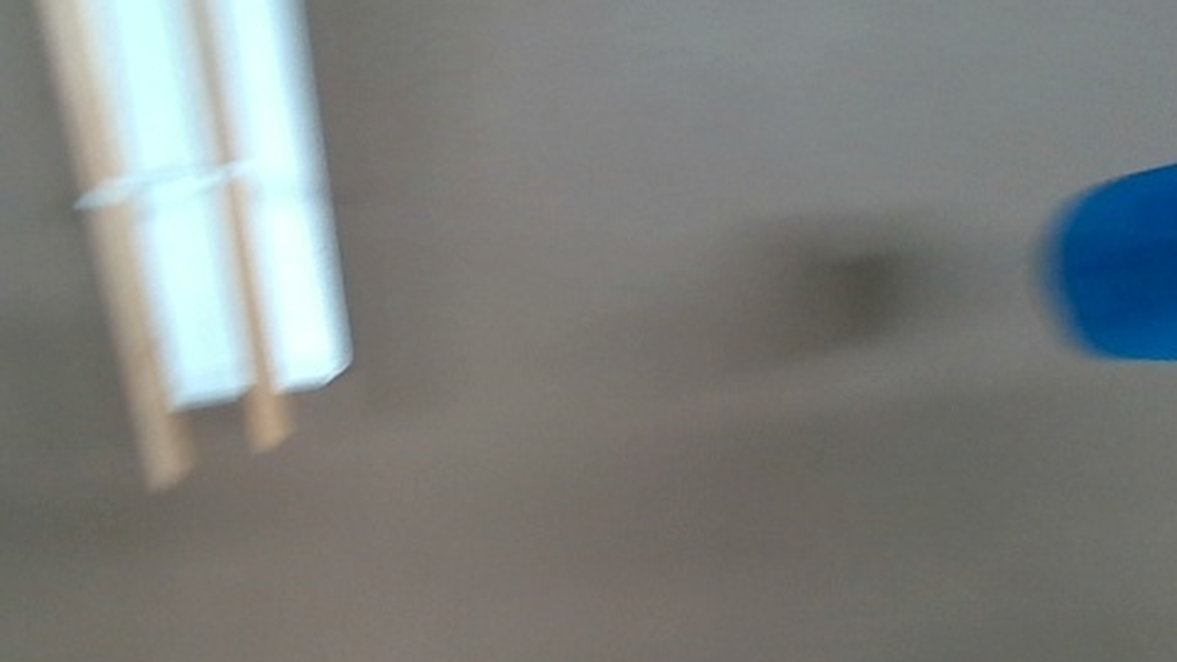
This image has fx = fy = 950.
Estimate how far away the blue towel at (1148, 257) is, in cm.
39.7
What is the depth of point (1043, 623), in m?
0.629
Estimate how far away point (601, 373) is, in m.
0.543
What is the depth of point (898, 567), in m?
0.603
